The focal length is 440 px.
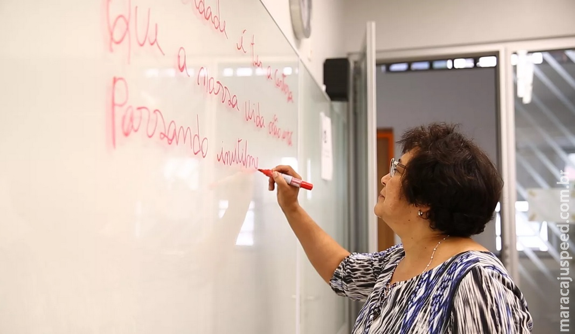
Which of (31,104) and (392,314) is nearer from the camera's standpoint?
(31,104)

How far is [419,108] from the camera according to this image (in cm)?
356

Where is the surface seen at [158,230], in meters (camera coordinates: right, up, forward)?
(-0.16, -0.08, 0.53)

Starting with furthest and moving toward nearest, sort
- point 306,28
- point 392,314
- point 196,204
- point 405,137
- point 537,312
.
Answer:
1. point 537,312
2. point 306,28
3. point 405,137
4. point 392,314
5. point 196,204

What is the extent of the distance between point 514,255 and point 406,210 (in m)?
1.50

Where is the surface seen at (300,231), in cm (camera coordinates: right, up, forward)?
(3, -15, 104)

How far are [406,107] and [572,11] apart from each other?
1574mm

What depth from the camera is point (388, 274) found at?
92cm

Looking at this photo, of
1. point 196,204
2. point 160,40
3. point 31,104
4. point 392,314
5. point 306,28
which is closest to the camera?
point 31,104

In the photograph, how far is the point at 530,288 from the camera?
212 centimetres

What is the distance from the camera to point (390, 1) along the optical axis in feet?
7.45

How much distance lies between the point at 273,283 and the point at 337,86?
1.05 m

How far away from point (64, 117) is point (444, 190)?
0.61 metres

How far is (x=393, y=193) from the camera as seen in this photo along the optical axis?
0.87m

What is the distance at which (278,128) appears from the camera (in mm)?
1019

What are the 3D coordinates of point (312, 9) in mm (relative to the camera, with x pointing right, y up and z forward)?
(81, 515, 1441)

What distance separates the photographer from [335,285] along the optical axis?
107 cm

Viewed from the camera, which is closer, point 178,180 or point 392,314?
point 178,180

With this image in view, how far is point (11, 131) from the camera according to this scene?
33cm

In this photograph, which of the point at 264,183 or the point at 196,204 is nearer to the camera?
the point at 196,204

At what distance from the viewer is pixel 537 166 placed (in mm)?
2158

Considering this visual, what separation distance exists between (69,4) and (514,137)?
219cm

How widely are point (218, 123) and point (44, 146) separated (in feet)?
1.16
